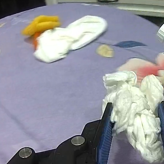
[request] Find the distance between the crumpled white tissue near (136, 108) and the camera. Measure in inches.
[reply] 4.3
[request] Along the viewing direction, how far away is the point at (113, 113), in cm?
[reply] 11.2
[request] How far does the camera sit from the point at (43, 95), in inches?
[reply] 11.0
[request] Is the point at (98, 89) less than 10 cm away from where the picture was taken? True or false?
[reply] False
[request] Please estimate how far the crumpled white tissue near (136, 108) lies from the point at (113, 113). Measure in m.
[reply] 0.015
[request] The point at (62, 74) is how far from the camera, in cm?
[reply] 30.7
